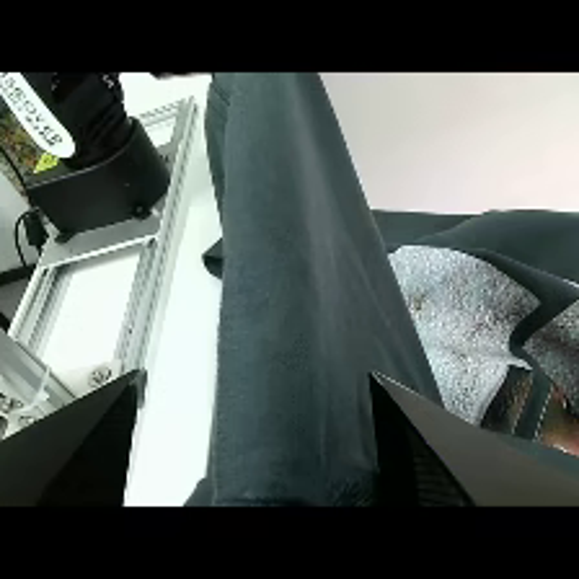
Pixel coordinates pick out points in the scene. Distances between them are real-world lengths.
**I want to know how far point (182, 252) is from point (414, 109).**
29.5cm.

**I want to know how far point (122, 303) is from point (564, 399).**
42.0cm.

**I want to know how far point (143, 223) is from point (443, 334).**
42.4cm.

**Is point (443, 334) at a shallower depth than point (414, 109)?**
Yes.

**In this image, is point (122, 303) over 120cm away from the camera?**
No.

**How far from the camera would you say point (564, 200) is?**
47.3cm.

